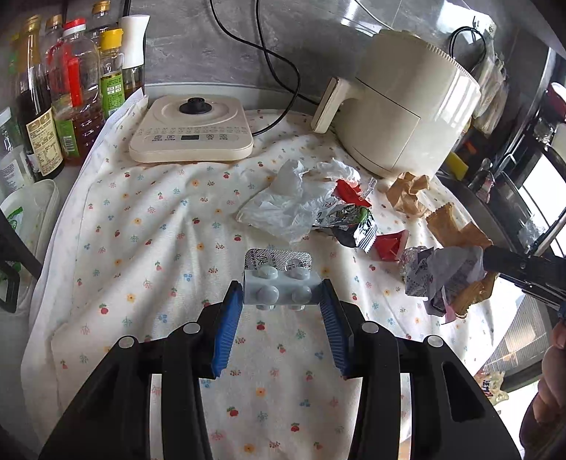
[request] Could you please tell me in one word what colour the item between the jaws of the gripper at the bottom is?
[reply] Silver
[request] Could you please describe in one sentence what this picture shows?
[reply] A black gripper reaches over a kitchen surface covered with a patterned cloth, with crumpled wrappers, a cream-coloured appliance and some bottles around it.
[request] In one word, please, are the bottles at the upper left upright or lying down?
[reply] Upright
[request] What's the range from the camera to the point at x=403, y=403 (cm)? Number only.
[reply] 13.5
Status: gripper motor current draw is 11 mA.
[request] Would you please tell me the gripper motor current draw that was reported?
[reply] The reported gripper motor current draw is 11 mA.
